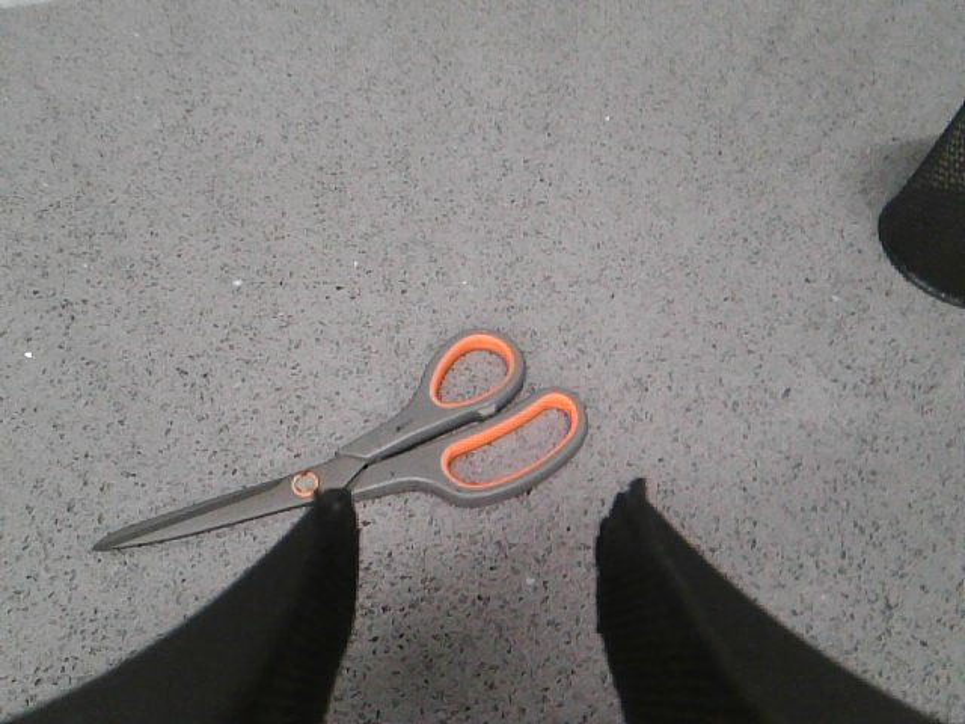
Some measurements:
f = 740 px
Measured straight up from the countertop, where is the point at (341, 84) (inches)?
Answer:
Around 0.0 inches
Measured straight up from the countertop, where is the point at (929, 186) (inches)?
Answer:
Around 1.6 inches
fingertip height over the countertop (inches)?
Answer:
Around 7.2 inches
